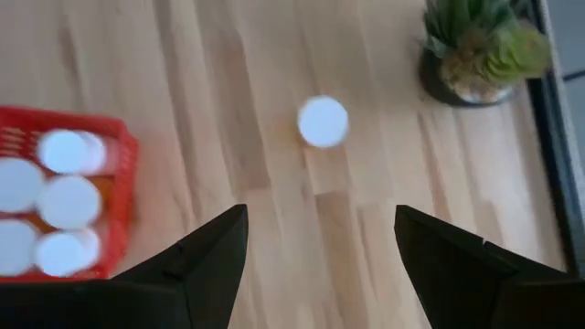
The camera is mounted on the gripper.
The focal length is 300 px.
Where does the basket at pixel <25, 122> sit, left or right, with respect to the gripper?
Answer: left
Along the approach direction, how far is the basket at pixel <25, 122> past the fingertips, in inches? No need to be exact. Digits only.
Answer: 7
